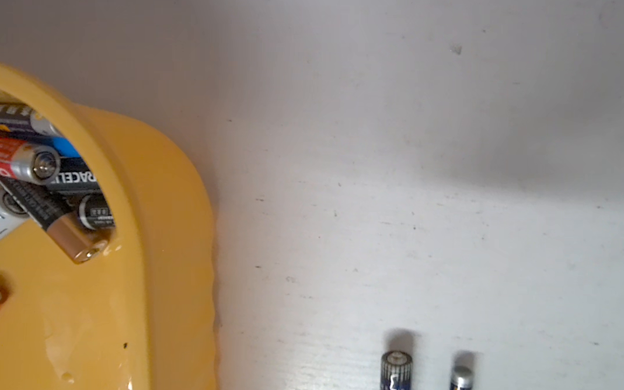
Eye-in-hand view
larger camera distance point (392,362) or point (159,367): Point (392,362).
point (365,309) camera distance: 16.3 centimeters.
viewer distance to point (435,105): 14.9 centimeters.
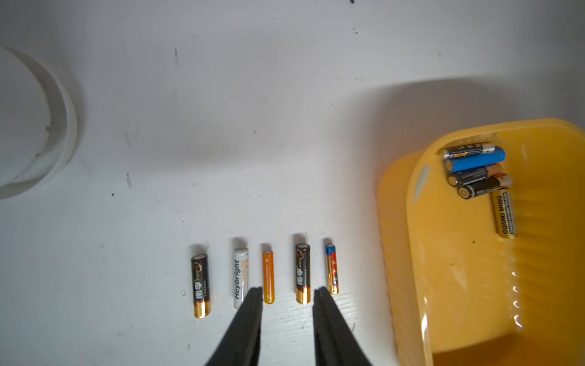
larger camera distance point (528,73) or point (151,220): Point (528,73).
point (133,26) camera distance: 19.4 centimeters.
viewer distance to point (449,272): 21.2 centimeters.
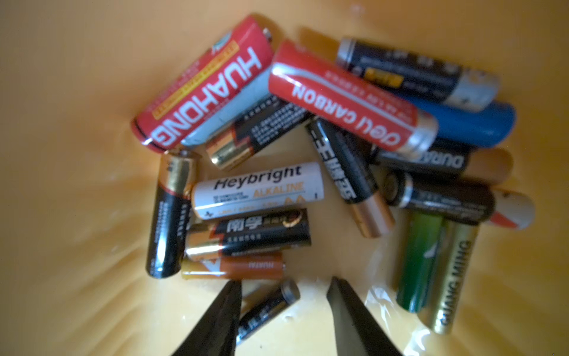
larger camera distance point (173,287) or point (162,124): Point (173,287).
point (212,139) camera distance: 7.5 centimeters.
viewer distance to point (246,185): 7.4 centimeters.
